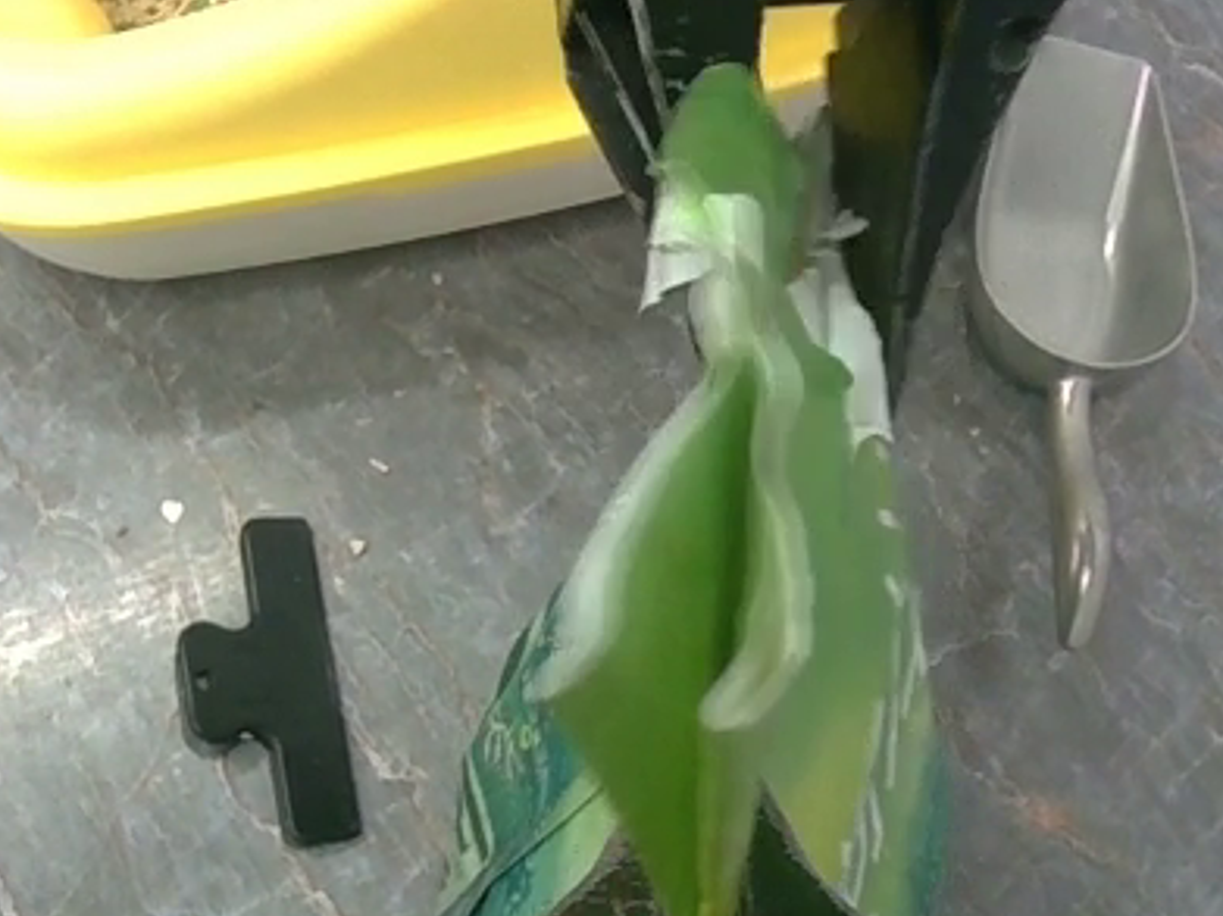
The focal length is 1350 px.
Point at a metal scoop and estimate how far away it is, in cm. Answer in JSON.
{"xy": [1083, 245], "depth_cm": 50.0}
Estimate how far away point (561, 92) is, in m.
0.38
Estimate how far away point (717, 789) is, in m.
0.10
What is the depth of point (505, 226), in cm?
46.2
